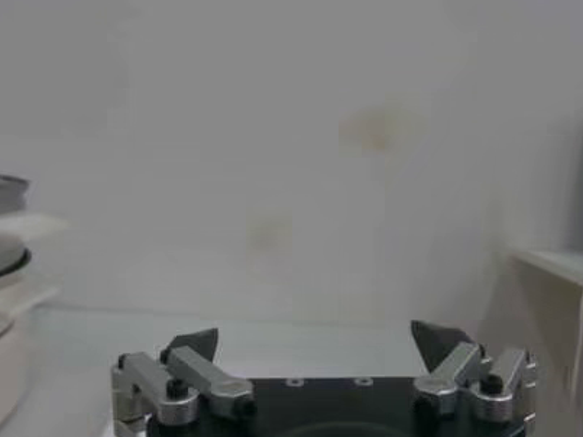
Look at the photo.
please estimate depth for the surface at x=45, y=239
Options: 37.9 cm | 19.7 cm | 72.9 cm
72.9 cm
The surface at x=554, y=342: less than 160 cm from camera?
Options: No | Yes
Yes
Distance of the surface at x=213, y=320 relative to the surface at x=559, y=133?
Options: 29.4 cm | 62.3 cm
62.3 cm
